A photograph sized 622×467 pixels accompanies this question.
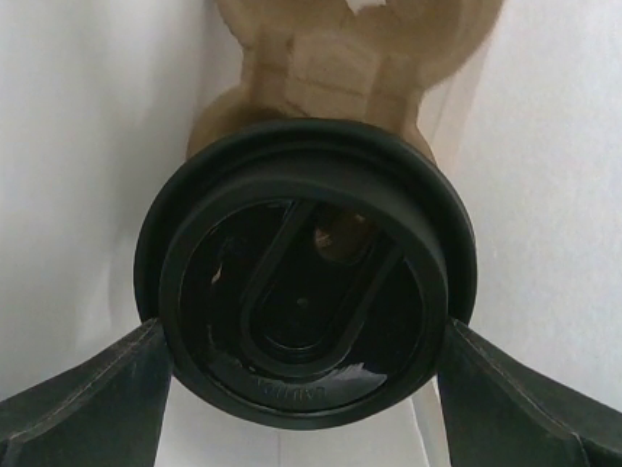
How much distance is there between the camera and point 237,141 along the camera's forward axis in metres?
0.13

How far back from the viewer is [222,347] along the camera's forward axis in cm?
14.2

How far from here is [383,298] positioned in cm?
13.6

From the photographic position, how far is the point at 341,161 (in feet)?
0.43

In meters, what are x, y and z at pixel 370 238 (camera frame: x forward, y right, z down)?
(0.134, 0.014, 0.001)

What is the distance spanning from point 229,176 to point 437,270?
0.05 meters

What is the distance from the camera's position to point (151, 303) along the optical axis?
14.4 centimetres

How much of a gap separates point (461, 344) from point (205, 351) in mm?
63

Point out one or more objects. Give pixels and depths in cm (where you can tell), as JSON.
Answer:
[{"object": "black lidded takeout coffee", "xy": [305, 293], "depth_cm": 13.9}, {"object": "brown cardboard carrier", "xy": [351, 0]}]

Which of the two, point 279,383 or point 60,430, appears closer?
point 60,430

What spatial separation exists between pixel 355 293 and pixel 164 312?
1.80 inches

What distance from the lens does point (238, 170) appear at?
130mm

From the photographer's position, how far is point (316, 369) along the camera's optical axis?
140mm

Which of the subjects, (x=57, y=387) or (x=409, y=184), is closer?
(x=57, y=387)

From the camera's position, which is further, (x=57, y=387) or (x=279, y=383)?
(x=279, y=383)

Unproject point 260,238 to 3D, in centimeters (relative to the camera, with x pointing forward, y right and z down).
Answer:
(13.5, -1.2, 0.1)

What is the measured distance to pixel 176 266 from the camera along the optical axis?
0.13m

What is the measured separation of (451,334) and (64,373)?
0.08 metres
